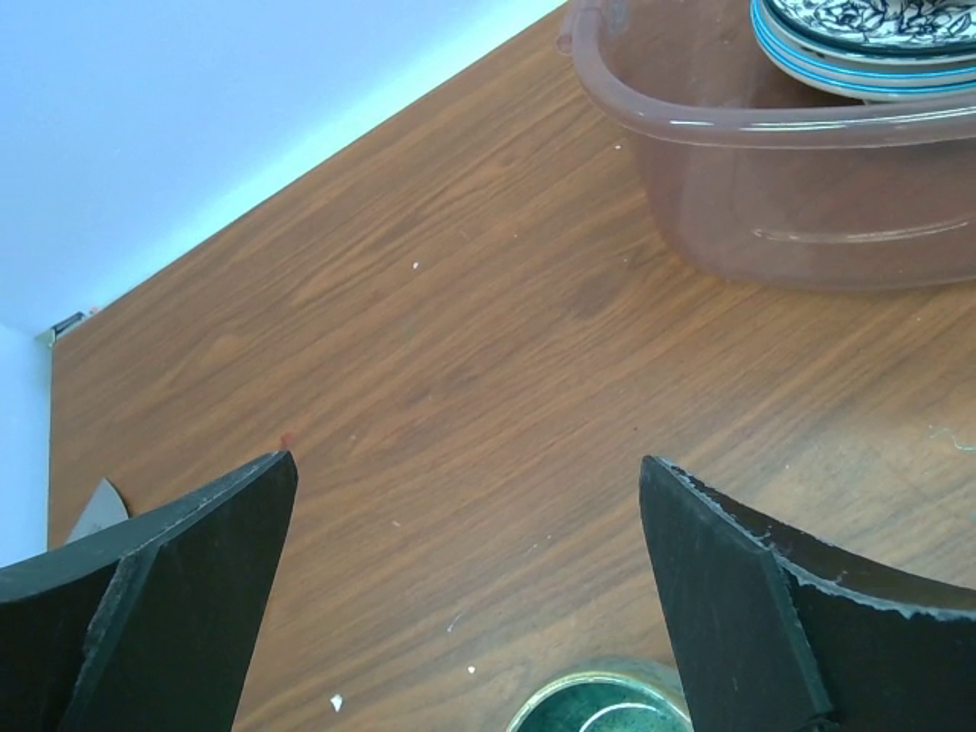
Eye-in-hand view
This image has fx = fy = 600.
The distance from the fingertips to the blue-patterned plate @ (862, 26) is 394 mm.
